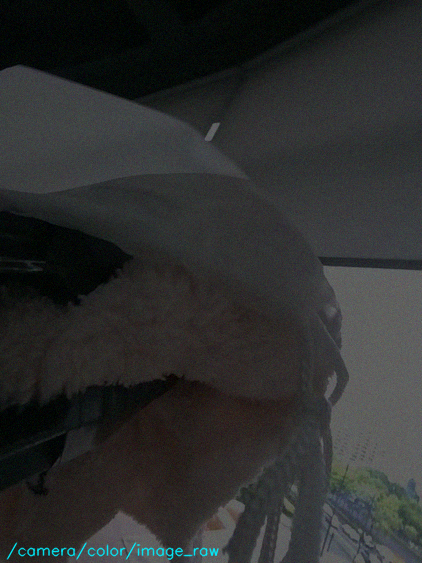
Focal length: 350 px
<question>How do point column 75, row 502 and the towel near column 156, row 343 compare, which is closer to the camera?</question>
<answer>the towel near column 156, row 343</answer>
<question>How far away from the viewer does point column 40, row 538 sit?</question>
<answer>about 8.3 cm</answer>
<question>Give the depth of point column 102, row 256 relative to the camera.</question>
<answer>about 6.1 cm</answer>
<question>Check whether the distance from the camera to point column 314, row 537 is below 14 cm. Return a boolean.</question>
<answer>true</answer>
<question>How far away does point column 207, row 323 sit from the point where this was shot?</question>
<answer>about 6.5 cm</answer>
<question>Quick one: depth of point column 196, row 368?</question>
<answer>about 6.8 cm</answer>
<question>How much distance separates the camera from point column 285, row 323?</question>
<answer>about 7.1 cm</answer>
